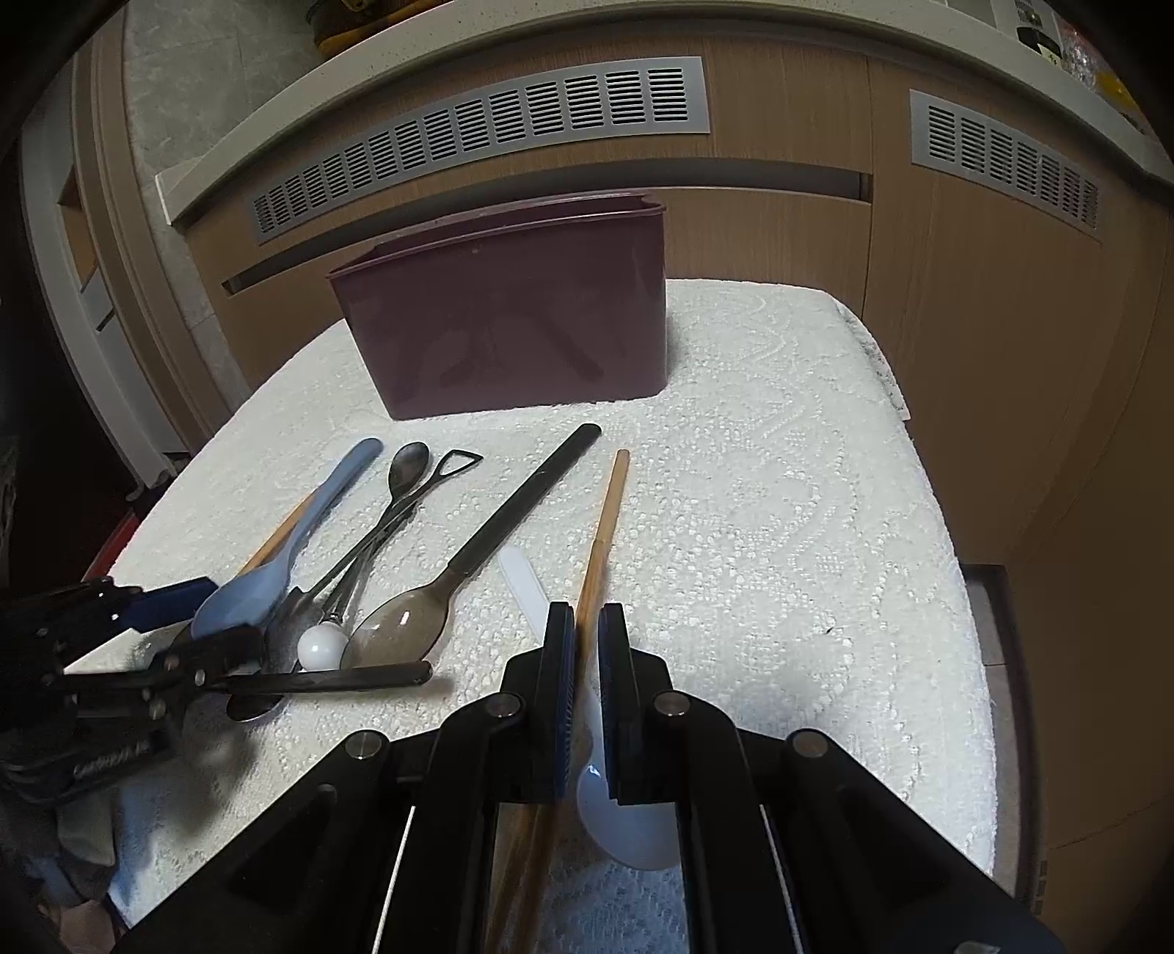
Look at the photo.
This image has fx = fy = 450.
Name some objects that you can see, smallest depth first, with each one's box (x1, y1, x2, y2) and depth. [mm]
1. white spoon: [497, 545, 679, 870], 95 mm
2. metal spoon: [297, 442, 430, 671], 142 mm
3. metal spoon: [342, 423, 601, 667], 151 mm
4. metal spoon: [225, 442, 430, 722], 162 mm
5. purple plastic box: [329, 193, 667, 419], 210 mm

